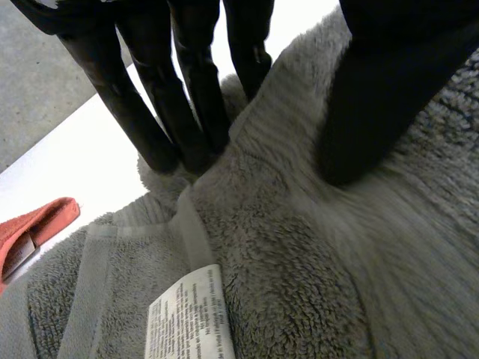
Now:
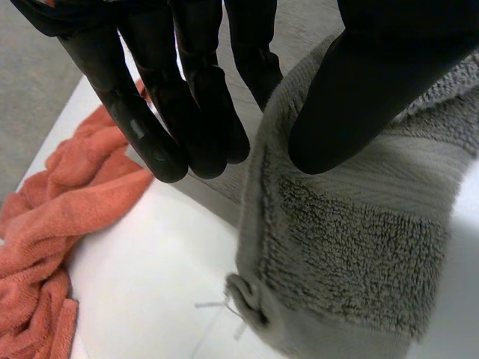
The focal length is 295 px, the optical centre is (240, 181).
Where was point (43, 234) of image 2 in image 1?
out of view
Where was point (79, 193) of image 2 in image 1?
out of view
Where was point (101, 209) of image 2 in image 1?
out of view
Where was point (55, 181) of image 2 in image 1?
out of view
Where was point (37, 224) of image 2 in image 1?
out of view
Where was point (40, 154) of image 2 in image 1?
out of view
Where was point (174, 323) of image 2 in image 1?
out of view
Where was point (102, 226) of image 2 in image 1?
out of view
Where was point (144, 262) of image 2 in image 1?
out of view
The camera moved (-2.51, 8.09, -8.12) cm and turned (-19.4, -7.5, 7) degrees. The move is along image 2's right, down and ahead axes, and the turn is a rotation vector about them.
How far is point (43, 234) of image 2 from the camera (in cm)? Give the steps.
In image 1: out of view, so can't triangulate
Depth by eye ≈ 28.4 cm
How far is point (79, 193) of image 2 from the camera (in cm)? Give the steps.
In image 1: out of view, so can't triangulate
Depth by eye ≈ 32.6 cm
